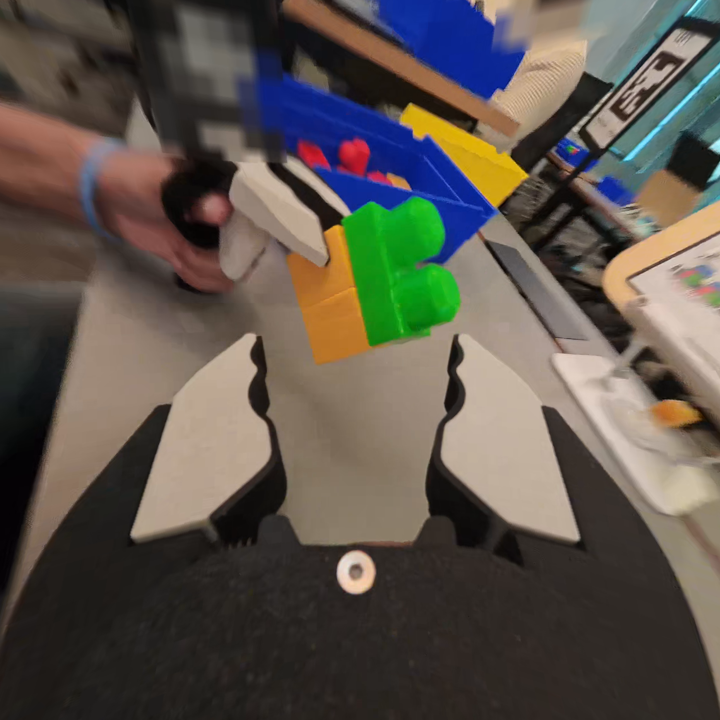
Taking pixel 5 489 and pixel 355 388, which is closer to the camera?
pixel 355 388

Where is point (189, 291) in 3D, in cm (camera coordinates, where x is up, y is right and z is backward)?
(6.0, -15.0, -27.2)

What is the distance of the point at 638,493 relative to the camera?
1.198 ft

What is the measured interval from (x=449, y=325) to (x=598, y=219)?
2653mm

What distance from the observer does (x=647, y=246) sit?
37.7cm

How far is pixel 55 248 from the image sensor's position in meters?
1.018

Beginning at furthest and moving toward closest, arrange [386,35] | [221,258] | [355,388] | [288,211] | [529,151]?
[529,151] > [386,35] > [355,388] > [221,258] > [288,211]

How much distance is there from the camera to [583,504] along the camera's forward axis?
0.063 metres

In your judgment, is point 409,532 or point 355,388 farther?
point 355,388

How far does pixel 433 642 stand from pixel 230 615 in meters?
0.029

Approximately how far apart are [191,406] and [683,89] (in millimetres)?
7203

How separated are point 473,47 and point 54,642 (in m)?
0.958

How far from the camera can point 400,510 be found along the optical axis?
0.781 ft

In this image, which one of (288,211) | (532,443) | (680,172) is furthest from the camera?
(680,172)

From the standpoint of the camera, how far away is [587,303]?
263.3cm

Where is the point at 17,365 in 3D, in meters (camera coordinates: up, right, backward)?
(-0.006, -0.375, -0.340)

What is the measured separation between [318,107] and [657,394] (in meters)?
2.233

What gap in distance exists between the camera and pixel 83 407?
19.2 centimetres

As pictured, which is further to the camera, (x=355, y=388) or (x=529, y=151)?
(x=529, y=151)

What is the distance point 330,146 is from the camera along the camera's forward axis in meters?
0.471

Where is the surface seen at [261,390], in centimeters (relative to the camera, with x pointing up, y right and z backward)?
(-1.0, -3.1, -9.8)

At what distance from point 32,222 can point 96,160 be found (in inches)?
50.17

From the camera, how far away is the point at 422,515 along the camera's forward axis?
0.798ft
